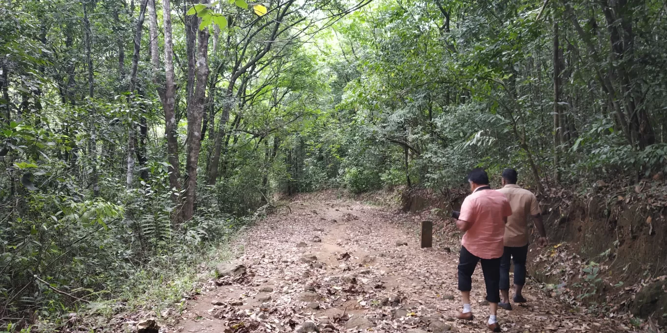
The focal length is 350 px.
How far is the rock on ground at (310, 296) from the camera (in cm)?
512.9
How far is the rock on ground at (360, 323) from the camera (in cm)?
419.5
